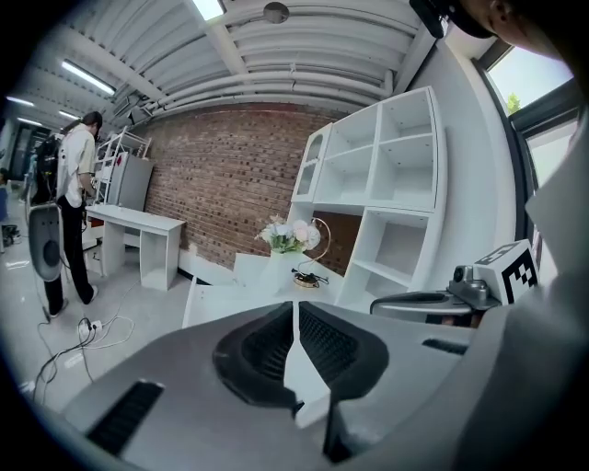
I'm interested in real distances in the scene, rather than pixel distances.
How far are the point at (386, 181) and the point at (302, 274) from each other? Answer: 0.734 m
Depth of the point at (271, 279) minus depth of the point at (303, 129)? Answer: -0.811 m
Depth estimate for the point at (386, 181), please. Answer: 0.630 m
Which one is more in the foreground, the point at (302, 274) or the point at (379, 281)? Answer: the point at (379, 281)
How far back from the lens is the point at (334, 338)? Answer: 0.067 m
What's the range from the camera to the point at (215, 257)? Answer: 1.569 m
